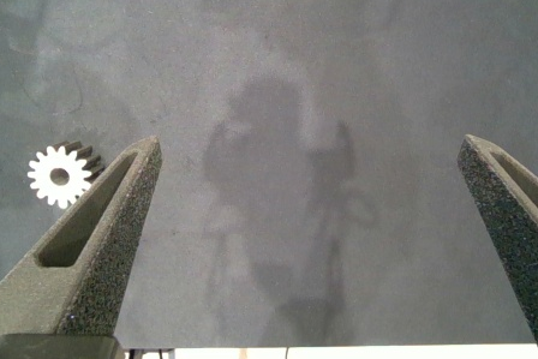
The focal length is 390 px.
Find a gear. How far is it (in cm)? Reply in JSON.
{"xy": [67, 167], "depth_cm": 30.7}
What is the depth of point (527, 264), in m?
0.09
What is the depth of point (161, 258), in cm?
36.1
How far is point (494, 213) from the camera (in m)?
0.11
